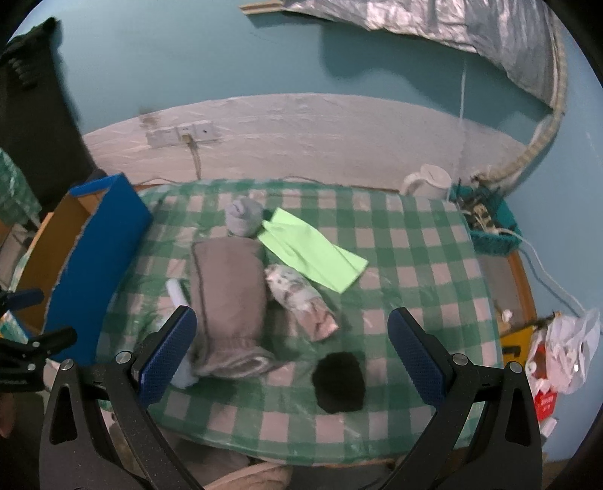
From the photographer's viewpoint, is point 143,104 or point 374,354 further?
point 143,104

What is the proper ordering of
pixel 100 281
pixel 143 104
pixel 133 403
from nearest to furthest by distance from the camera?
pixel 133 403
pixel 100 281
pixel 143 104

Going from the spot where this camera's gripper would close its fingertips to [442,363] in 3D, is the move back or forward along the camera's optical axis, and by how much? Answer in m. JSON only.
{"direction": "back", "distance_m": 0.068}

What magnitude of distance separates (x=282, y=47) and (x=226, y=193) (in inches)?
19.92

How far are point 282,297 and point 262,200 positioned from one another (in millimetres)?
190

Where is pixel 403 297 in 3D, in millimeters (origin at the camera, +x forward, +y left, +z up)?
(298, -158, -75)

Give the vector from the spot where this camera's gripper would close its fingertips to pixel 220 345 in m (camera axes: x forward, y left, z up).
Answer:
(0.083, 0.073, -0.065)

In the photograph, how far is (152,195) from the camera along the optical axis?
42.3 centimetres

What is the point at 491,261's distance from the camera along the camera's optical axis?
698 millimetres

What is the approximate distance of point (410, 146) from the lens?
2.325ft

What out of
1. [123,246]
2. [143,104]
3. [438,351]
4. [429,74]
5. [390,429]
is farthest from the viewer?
[143,104]

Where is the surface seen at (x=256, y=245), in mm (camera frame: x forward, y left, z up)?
(343, 53, -2)

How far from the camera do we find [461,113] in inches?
21.46

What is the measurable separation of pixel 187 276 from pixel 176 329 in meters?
0.264

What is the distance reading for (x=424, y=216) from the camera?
0.364 m

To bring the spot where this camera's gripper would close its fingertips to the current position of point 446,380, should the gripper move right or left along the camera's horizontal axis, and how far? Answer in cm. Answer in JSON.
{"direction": "right", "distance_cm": 5.0}

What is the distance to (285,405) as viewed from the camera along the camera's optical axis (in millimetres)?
216

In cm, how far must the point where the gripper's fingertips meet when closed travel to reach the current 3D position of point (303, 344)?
16.8

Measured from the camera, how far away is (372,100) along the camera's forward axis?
1.988 feet

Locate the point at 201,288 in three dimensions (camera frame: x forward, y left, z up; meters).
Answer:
(0.278, 0.115, -0.056)

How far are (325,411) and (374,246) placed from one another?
9.83 inches

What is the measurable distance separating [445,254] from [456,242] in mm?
36

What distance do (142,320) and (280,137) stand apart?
0.723 m

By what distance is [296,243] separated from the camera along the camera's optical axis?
0.346 m

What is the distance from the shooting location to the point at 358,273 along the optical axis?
31.9cm

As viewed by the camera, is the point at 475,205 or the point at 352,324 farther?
the point at 475,205

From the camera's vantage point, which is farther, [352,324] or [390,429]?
[352,324]
